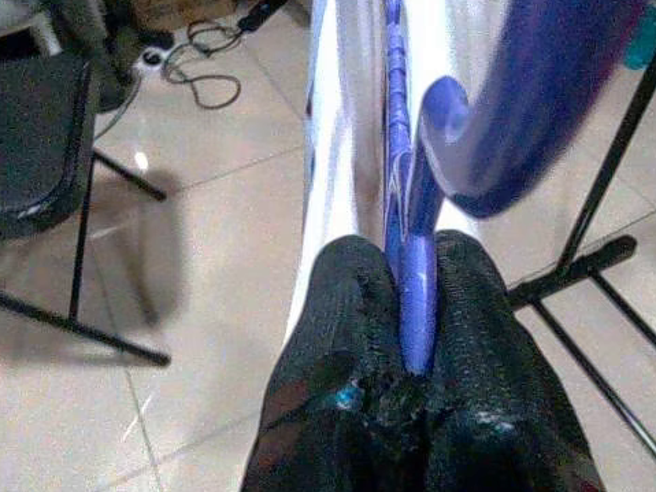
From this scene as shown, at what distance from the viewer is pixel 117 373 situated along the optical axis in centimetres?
98.4

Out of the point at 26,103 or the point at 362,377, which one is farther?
the point at 26,103

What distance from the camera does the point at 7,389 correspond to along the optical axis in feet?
3.239

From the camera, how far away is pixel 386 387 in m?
0.063

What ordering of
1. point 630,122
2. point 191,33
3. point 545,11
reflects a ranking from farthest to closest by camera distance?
1. point 191,33
2. point 630,122
3. point 545,11

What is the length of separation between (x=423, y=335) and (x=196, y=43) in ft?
5.549

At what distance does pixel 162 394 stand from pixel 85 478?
160 mm

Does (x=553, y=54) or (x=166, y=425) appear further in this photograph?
(x=166, y=425)

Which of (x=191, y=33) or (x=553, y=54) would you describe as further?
(x=191, y=33)

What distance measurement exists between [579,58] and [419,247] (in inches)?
1.22

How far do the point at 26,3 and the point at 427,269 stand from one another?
4.394 feet

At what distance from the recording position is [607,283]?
3.373 feet

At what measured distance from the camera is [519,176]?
65mm

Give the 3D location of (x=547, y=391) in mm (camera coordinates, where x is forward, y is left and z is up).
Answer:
(63, -25, -16)

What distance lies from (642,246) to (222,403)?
871 millimetres

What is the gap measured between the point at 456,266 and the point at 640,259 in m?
1.165

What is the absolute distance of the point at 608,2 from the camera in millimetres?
60

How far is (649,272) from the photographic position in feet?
3.459

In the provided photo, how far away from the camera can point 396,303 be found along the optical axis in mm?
74

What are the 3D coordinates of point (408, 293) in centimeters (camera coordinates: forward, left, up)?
(7.3, -1.1, -0.6)

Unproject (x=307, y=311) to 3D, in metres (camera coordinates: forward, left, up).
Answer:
(0.075, 0.003, -0.009)

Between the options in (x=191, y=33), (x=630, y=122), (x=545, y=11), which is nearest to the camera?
(x=545, y=11)

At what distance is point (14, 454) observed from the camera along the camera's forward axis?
92.1 centimetres
